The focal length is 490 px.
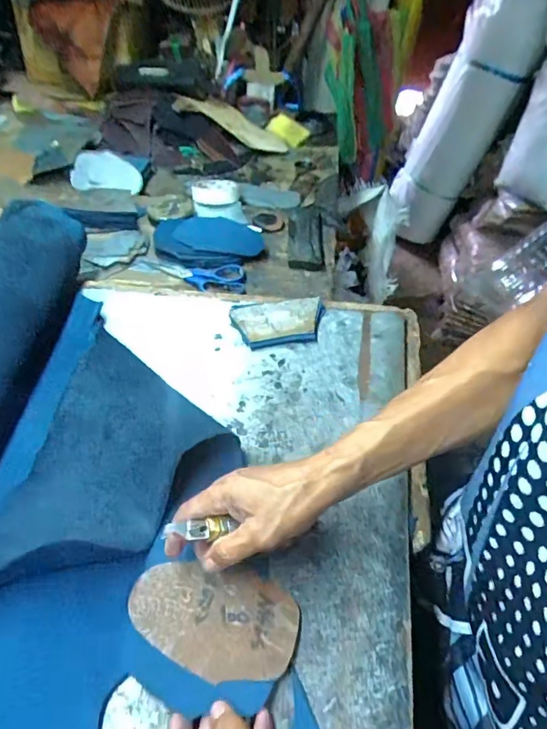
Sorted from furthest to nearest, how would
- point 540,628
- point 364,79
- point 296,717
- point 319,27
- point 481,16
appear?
point 481,16
point 319,27
point 364,79
point 296,717
point 540,628

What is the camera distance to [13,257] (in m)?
0.58

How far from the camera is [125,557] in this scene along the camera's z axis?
0.43 m

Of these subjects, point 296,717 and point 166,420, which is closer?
point 296,717

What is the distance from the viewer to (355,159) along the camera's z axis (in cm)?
115.1

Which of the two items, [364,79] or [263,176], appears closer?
[263,176]

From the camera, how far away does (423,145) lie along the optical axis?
2.10 meters

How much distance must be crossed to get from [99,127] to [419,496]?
917 mm

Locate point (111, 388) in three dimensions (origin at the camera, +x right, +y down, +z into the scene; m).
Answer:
(-0.166, 0.025, 0.495)

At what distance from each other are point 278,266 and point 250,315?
0.499ft

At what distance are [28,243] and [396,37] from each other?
3.412ft

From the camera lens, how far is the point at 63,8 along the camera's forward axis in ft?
2.95

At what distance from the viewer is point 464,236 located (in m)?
1.95

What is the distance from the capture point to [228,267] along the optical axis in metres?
0.73

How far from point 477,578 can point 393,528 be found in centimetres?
10.8

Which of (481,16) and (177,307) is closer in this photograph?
(177,307)

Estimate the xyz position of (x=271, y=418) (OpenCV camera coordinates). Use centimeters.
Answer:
(-0.2, 6.0, 54.2)

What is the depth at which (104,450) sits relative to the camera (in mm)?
472

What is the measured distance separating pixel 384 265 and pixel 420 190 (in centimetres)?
120.1

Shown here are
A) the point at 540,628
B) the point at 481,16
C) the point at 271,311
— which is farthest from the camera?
the point at 481,16

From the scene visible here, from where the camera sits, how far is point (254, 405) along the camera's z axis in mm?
553

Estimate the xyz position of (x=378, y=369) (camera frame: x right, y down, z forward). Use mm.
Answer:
(124, 6, 572)

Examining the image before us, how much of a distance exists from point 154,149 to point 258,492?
81.4 centimetres
